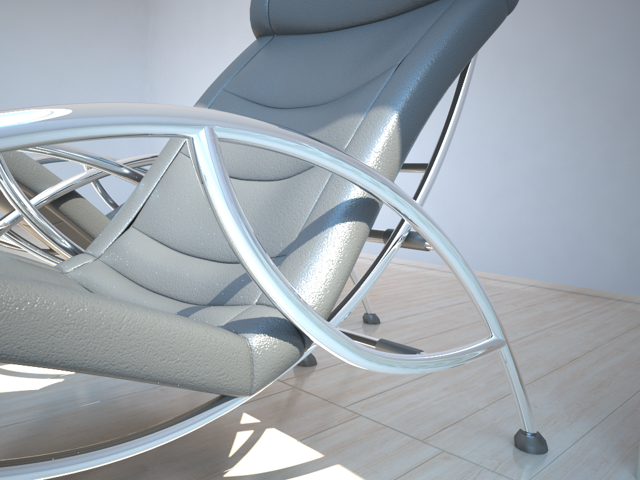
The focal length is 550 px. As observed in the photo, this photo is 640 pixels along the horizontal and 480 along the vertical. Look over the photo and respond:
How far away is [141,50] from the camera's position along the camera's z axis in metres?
6.58

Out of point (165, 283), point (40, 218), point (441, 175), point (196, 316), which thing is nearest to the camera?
point (196, 316)

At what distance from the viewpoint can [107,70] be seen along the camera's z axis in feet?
20.7

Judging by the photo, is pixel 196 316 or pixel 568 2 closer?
pixel 196 316

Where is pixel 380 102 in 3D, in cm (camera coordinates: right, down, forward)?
(10, -23, 92)

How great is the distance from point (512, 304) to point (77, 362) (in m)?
2.68

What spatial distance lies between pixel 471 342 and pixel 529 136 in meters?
1.79

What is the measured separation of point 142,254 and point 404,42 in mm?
654

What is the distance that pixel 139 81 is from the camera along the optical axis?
6600mm

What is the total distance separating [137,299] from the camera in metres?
0.98

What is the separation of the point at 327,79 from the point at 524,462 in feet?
3.09

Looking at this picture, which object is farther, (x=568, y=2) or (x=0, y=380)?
(x=568, y=2)

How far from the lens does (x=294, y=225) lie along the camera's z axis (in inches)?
34.7

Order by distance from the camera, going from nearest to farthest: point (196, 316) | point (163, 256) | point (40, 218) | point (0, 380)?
point (196, 316) → point (163, 256) → point (40, 218) → point (0, 380)

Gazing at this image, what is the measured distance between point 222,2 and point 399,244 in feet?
17.5

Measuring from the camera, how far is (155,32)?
652cm

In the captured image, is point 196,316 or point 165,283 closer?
point 196,316

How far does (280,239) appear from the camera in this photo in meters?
0.89

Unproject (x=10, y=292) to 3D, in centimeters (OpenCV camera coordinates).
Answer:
(-27, 5, 49)

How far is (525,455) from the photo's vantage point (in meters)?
1.26

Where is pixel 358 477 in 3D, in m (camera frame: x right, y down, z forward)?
(0.08, 0.49, 1.13)

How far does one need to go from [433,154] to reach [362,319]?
1.53 meters

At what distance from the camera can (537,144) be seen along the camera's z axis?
340 centimetres
